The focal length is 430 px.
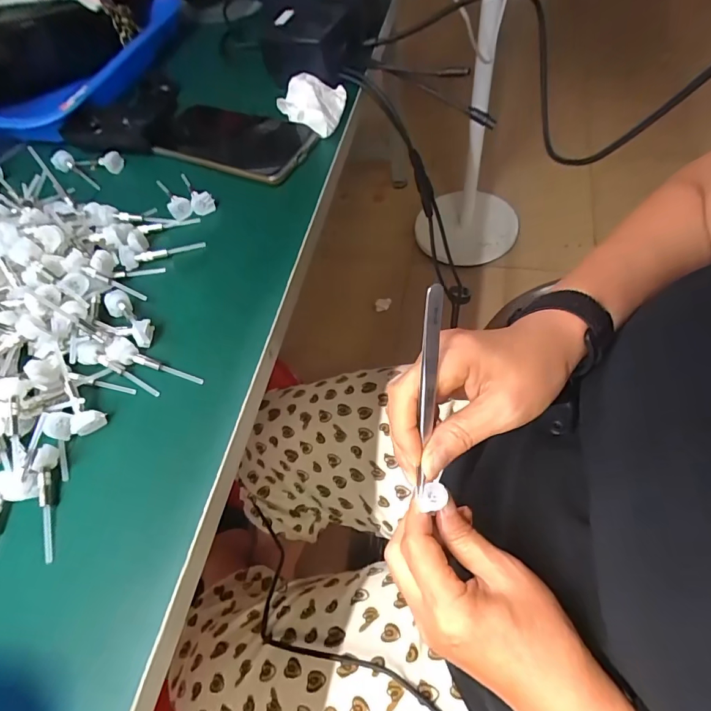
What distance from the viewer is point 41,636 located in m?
0.23

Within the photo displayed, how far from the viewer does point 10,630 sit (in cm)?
22.8

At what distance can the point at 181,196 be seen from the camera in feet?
1.23

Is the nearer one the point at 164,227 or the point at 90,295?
the point at 90,295

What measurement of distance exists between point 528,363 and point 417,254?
41.26 inches

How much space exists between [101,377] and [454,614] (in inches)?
10.43

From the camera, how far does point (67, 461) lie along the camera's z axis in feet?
0.88

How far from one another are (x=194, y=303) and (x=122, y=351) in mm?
62

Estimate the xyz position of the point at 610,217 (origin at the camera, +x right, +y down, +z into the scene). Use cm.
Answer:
(80.4, -43.5, 134.9)

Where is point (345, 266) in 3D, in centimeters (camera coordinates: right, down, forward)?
(-2.8, -24.5, 117.5)

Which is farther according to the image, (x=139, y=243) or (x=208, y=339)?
(x=139, y=243)

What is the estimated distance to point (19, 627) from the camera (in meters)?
0.23

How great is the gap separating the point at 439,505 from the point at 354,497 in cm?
24.1

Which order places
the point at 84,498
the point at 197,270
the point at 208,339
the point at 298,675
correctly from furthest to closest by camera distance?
the point at 298,675
the point at 197,270
the point at 208,339
the point at 84,498

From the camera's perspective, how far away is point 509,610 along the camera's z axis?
0.22 meters

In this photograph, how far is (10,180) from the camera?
453 mm

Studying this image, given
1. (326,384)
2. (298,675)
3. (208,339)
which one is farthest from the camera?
(326,384)

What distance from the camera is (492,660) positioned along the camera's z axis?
21.4 centimetres

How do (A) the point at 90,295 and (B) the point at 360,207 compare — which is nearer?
(A) the point at 90,295

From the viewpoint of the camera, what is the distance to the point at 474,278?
44.75 inches

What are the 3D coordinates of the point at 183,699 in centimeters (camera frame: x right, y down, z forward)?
(-17.1, 34.3, 42.6)

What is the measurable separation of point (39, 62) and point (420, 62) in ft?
1.99

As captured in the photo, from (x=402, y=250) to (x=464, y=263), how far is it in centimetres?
19.3
